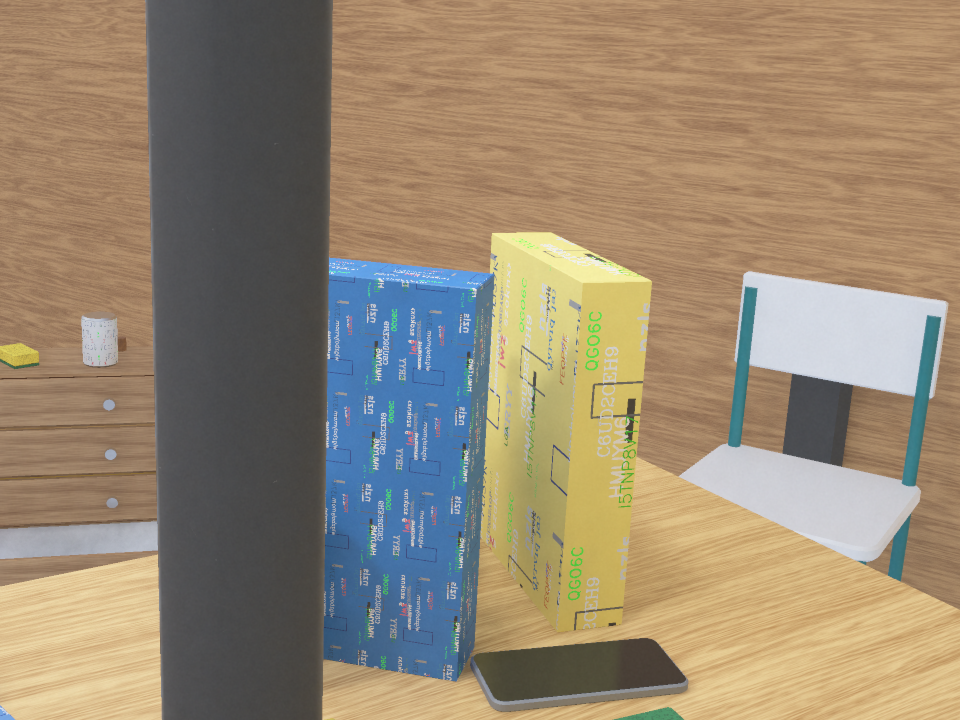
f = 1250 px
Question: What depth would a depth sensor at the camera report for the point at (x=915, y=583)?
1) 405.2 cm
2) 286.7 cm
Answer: 2)

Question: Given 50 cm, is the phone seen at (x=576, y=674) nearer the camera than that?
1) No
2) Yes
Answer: 1)

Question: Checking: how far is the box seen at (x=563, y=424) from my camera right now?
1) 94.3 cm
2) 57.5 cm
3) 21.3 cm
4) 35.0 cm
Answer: 1)

